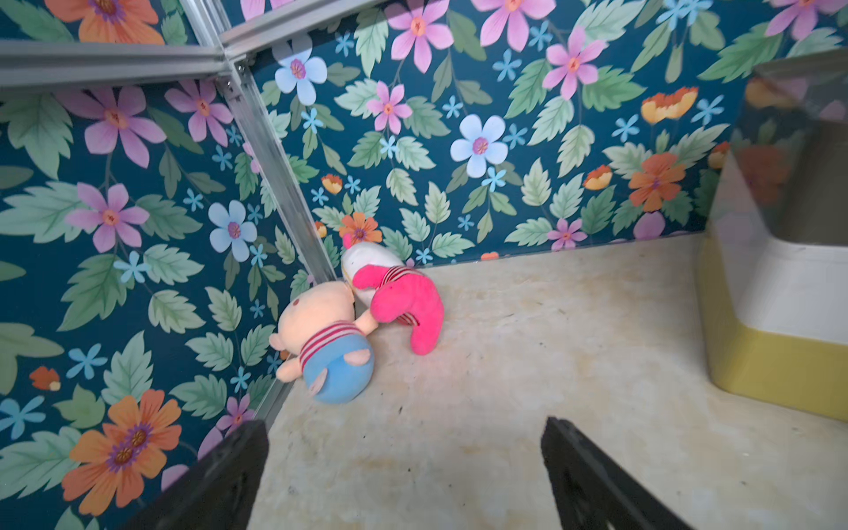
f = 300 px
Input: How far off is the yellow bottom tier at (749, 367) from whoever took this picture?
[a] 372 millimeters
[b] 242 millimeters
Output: [b]
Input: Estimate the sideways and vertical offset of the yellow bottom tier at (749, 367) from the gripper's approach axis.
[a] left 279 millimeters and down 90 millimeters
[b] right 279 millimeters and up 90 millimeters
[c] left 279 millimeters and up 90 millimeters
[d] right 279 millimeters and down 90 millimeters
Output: [d]
